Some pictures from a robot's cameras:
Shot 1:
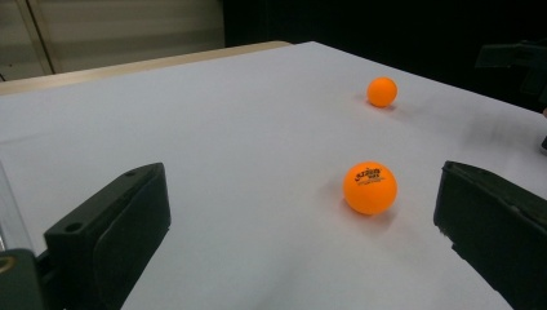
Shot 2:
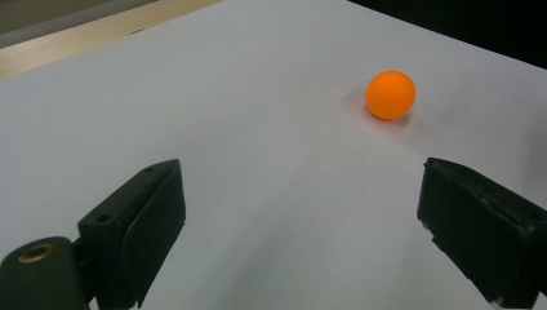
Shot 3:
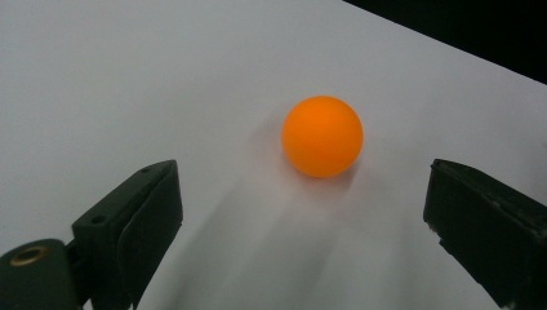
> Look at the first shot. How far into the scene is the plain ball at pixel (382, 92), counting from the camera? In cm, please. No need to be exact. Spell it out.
thirty-seven centimetres
